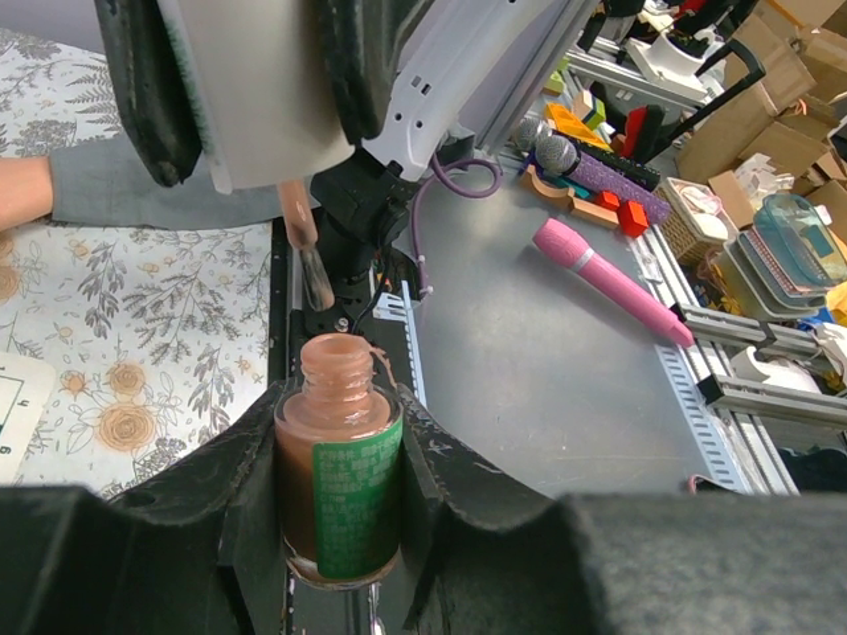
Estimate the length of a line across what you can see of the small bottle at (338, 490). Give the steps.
Real span ~ 4.9 cm
Edge pixels: (338, 334), (338, 589)
Span in the image = 589 - 334 = 255 px
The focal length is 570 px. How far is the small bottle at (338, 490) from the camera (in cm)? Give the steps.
Distance from the camera = focal length * real span / span in the image = 570 * 4.9 / 255 = 11.0 cm
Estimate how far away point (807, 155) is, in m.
2.692
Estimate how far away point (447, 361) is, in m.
0.576
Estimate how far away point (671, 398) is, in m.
0.659
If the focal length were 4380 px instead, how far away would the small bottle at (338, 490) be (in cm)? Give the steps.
Distance from the camera = focal length * real span / span in the image = 4380 * 4.9 / 255 = 84.2 cm
